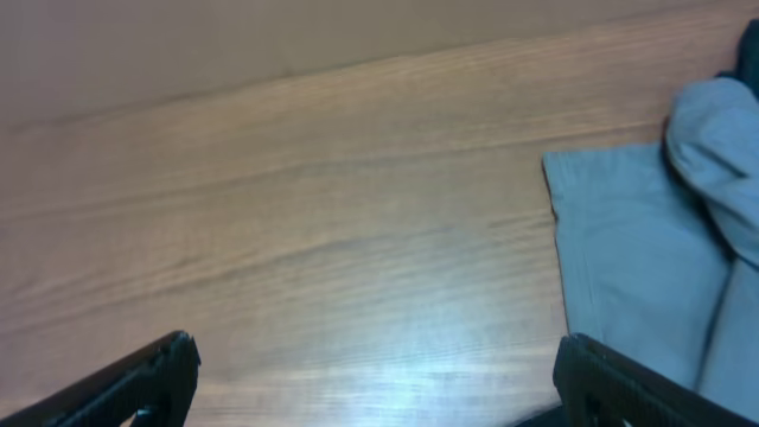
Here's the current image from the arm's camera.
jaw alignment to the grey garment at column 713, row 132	26.6cm to the right; 0.3cm up
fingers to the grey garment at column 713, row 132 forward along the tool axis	23.1cm
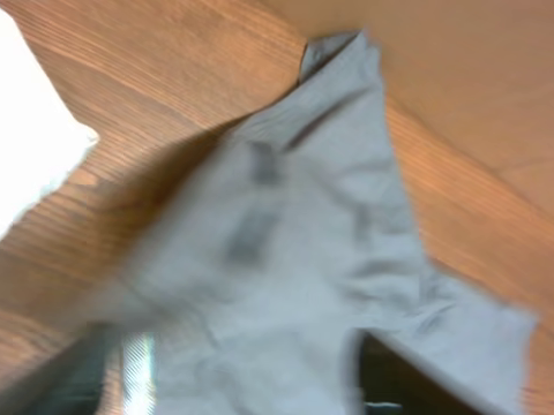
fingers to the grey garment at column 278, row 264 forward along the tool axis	24.3cm
